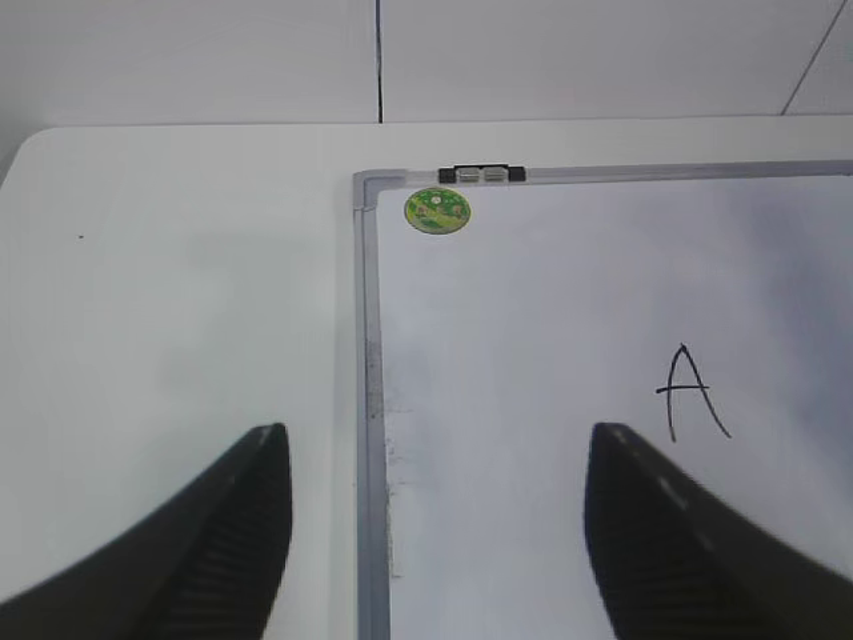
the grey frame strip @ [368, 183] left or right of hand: left
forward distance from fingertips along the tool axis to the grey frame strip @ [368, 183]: 443 mm
